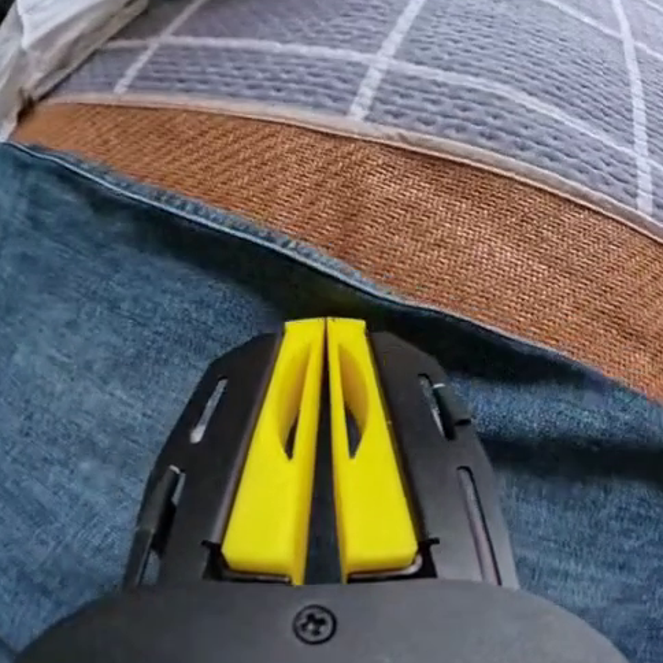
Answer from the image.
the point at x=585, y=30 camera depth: 33 cm
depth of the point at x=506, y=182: 28 cm
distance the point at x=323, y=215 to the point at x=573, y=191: 21 cm
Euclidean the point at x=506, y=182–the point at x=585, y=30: 32 cm
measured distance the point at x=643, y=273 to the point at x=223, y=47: 47 cm
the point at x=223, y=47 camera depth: 35 cm
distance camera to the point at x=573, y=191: 27 cm
